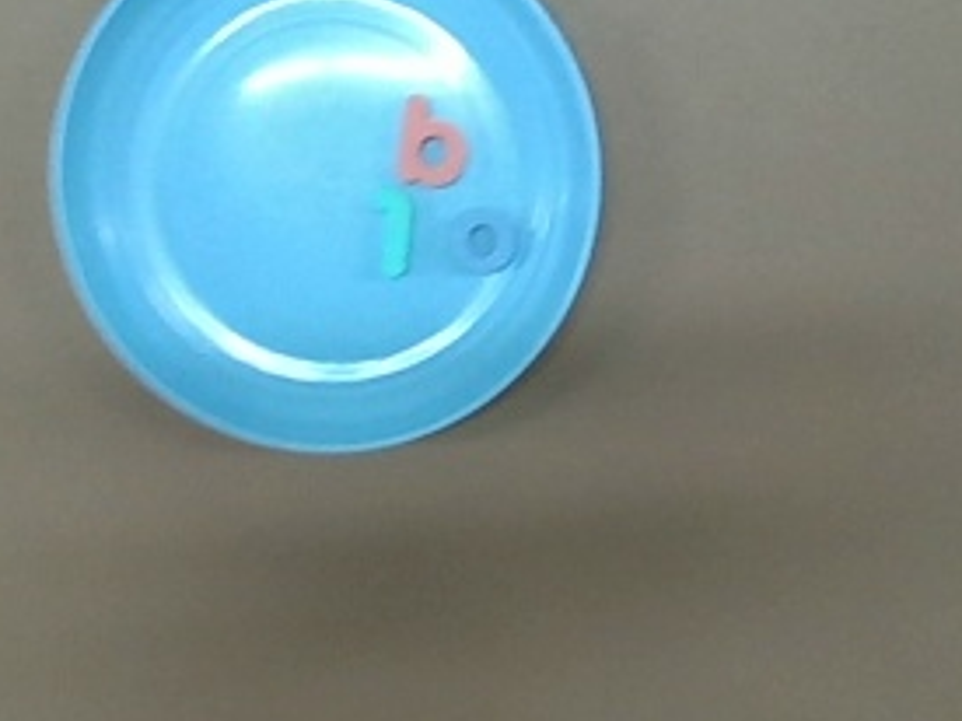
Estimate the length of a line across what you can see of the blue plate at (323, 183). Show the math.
True size ~ 19.8 cm
Opposite edges: (81, 298), (569, 54)
Apparent size = sqrt((569 - 81)**2 + (298 - 54)**2) = 546 px
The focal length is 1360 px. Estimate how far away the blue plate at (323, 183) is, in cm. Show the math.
Depth = focal length * true size / apparent size = 1360 * 19.8 / 546 = 49.3 cm
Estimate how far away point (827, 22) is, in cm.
49.2
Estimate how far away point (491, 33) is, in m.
0.493
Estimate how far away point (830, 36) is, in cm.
49.2
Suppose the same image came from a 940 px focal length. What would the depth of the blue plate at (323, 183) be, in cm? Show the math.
Depth = focal length * true size / apparent size = 940 * 19.8 / 546 = 34.1 cm
